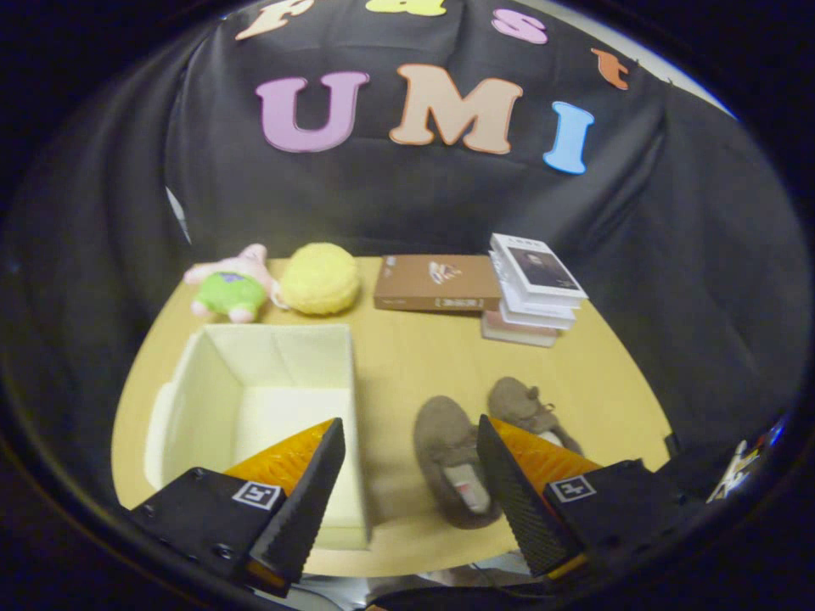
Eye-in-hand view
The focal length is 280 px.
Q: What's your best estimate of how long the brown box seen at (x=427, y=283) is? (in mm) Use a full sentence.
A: The true length of the brown box seen at (x=427, y=283), not its pixel size, is 258 millimetres.
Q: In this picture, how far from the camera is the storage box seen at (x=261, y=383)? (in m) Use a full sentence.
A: From the lens, the storage box seen at (x=261, y=383) is about 0.364 metres away.
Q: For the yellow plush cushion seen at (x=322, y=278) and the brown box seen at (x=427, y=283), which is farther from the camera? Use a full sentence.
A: As for the yellow plush cushion seen at (x=322, y=278) and the brown box seen at (x=427, y=283), the farther away is the brown box.
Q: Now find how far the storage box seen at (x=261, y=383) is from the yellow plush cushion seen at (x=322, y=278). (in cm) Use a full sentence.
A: The yellow plush cushion seen at (x=322, y=278) and the storage box seen at (x=261, y=383) are 23.6 centimetres apart.
